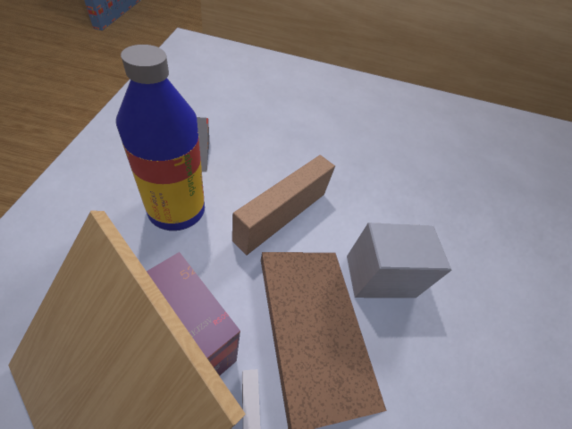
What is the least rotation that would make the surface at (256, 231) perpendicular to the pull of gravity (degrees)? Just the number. 90
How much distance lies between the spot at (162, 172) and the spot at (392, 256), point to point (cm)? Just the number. 21.9
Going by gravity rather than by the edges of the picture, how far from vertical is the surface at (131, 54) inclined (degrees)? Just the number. 90
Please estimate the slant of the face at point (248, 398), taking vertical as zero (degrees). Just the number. 90
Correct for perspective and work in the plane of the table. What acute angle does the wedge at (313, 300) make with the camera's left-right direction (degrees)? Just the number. 79
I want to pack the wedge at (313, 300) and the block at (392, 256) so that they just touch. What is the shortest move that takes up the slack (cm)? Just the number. 0.4
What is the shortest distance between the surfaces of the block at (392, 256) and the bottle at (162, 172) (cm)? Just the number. 17.4
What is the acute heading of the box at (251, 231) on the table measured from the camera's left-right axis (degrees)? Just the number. 46
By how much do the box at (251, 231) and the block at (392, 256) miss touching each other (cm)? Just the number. 7.7
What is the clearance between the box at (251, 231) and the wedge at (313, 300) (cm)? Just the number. 1.4
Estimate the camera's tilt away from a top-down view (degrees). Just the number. 38
